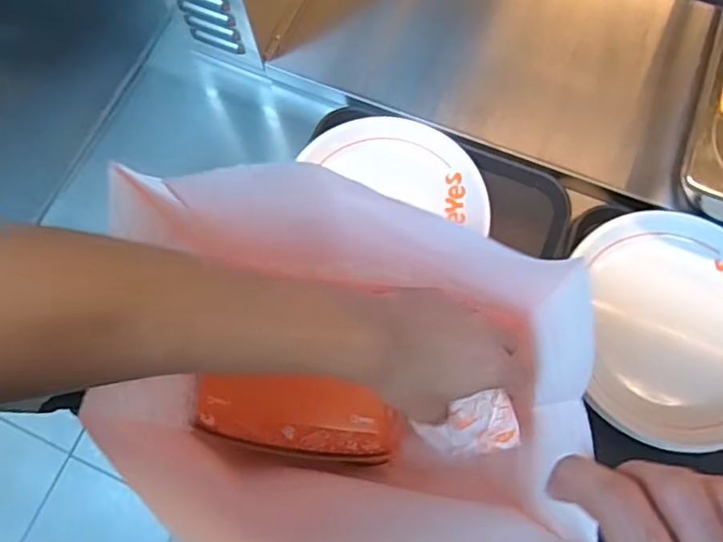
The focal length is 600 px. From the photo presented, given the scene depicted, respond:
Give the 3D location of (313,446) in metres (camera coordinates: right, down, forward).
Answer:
(-0.039, 0.138, 0.500)

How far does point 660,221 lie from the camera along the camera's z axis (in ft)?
2.032

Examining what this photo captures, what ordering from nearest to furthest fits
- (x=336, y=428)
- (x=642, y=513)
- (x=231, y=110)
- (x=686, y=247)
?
(x=642, y=513)
(x=336, y=428)
(x=686, y=247)
(x=231, y=110)

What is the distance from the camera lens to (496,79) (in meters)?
0.660

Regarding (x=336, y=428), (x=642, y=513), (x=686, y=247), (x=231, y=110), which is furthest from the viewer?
(x=231, y=110)

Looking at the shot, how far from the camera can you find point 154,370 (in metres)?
0.256

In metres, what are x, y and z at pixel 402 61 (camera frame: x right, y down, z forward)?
(0.048, -0.250, 0.689)

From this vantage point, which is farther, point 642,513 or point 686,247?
point 686,247

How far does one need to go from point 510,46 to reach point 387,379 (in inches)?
19.06

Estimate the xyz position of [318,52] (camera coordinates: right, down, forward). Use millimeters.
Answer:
(-51, -262, 690)

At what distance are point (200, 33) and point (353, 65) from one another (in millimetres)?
182

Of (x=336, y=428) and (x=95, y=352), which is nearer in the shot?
(x=95, y=352)

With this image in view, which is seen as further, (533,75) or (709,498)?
(533,75)

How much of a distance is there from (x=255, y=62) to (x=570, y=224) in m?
0.400

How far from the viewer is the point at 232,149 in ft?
2.819

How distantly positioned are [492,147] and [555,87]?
4.16 inches

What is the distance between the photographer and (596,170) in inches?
25.90

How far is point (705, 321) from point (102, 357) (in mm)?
602

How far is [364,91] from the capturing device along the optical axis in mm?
672

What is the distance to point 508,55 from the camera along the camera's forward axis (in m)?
0.667

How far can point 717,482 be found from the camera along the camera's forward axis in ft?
0.790

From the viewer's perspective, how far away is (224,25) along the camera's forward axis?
25.15 inches

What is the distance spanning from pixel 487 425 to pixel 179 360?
23.1 centimetres
